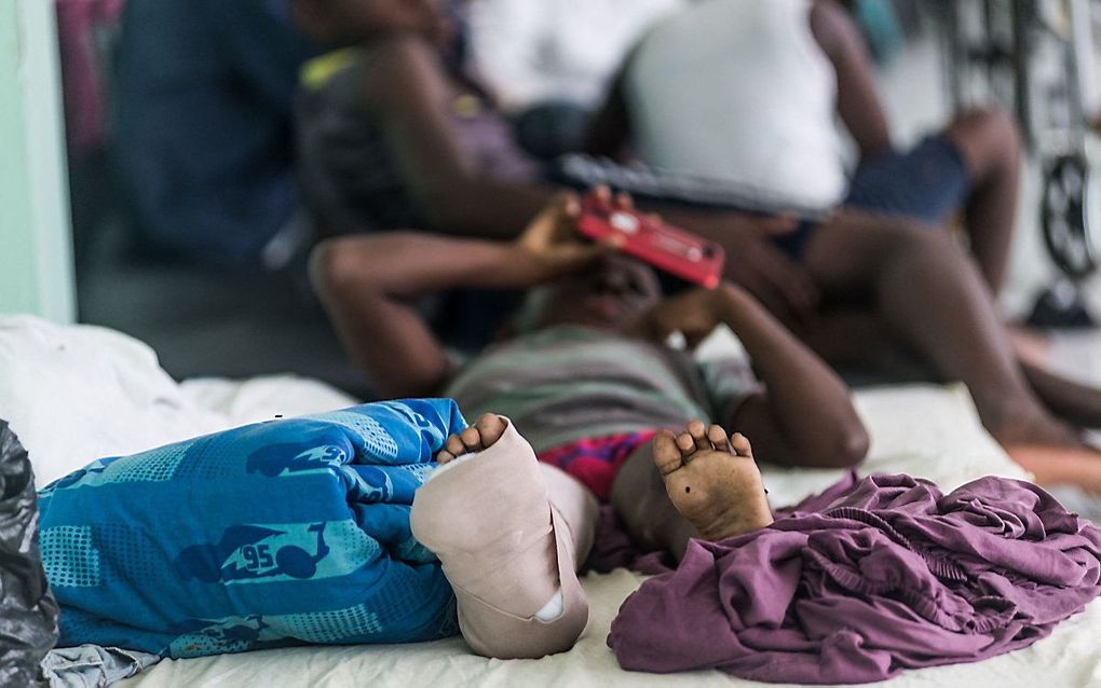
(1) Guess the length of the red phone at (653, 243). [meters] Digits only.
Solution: 0.16
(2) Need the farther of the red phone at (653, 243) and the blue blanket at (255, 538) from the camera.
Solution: red phone
